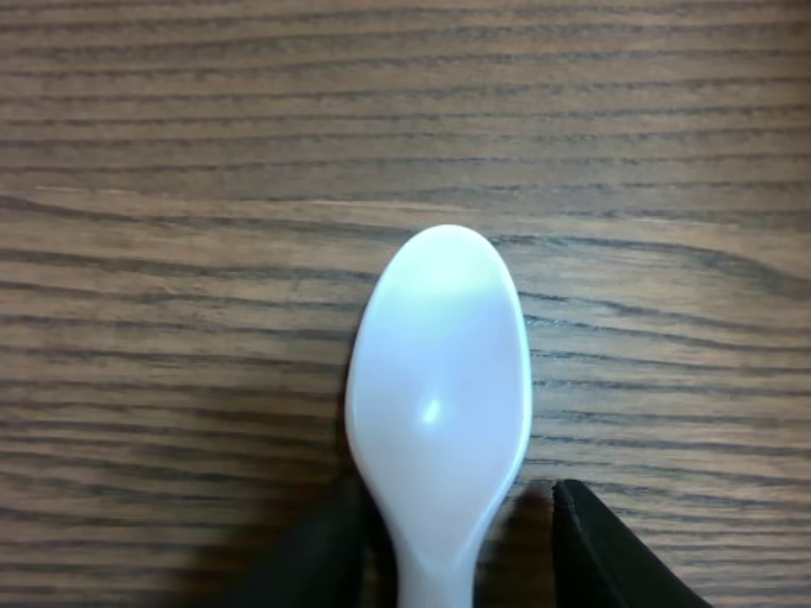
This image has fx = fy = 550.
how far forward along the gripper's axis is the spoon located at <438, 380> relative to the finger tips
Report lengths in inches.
0.5 in
